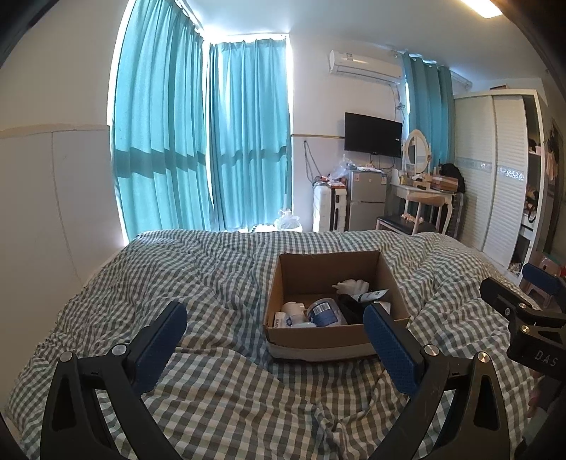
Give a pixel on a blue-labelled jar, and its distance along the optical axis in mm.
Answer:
[324, 313], 352 mm

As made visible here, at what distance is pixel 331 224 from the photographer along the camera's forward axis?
81.14 inches

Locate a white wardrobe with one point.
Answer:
[495, 170]

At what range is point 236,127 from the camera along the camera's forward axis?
2.148m

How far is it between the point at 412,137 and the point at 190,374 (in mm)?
2843

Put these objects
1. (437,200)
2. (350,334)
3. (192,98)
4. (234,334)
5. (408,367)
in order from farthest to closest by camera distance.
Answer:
(192,98), (437,200), (234,334), (350,334), (408,367)

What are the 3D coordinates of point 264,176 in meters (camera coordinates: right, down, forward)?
(-0.121, -0.748, 2.387)

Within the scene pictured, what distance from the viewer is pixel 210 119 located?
2034 millimetres

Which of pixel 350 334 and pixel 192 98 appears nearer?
pixel 350 334

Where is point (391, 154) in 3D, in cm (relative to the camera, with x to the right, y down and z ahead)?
(134.2, -101.8, 209.8)

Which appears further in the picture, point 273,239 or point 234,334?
point 273,239

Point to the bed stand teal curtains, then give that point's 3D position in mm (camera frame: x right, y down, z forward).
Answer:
(212, 142), at (-681, -1104, 2145)

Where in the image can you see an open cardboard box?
(318, 338)

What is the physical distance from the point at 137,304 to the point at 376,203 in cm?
214.8

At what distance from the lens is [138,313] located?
366mm

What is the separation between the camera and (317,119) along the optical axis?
2041 millimetres

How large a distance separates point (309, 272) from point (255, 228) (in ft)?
6.012

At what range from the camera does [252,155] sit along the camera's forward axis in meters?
2.279

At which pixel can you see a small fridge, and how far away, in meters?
(366, 200), 1.980 meters

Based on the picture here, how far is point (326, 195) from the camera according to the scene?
1951 mm

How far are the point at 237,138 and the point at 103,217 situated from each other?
1873mm

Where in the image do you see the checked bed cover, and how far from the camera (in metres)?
[212, 276], 0.528 metres

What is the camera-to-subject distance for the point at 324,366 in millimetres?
314
